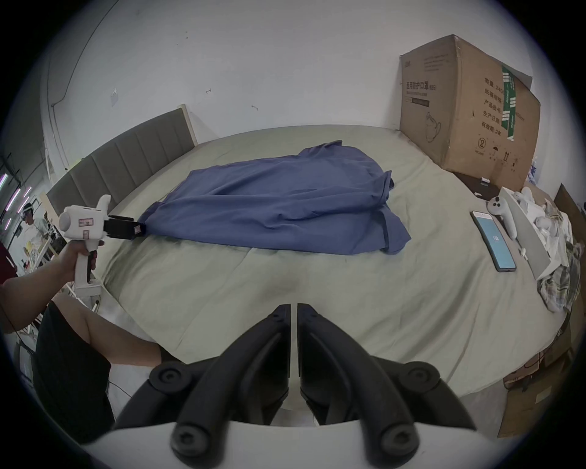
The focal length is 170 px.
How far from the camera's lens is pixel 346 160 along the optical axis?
44.2cm

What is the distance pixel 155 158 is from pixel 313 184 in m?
1.122

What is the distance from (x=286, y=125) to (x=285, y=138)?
0.393 m

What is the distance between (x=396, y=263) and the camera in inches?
8.57

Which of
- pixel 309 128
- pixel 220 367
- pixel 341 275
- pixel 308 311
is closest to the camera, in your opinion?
pixel 220 367

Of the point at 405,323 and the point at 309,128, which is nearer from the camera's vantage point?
the point at 405,323

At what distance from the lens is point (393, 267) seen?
0.214 m

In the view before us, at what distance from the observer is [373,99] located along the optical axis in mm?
756

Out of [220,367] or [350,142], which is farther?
[350,142]

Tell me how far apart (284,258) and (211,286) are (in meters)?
0.116

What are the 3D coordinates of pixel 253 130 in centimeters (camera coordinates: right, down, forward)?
(-27.6, -72.7, 105.6)

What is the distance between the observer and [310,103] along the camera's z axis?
868mm

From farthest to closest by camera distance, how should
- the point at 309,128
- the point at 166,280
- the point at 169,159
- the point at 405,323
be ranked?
the point at 169,159 > the point at 309,128 > the point at 166,280 > the point at 405,323

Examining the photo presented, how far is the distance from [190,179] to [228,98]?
2.775ft

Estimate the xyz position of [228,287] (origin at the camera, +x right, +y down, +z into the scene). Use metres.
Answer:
(-0.090, 0.073, 0.224)

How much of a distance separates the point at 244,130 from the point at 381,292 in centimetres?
129.7

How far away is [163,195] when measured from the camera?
0.504m

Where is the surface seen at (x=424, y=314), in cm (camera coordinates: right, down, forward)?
(16.2, 9.8, 15.9)

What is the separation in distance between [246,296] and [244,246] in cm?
8.9

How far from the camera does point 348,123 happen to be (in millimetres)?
907

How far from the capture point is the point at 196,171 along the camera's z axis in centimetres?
58.2

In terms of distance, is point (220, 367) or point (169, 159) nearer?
point (220, 367)

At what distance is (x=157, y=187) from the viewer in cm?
59.3
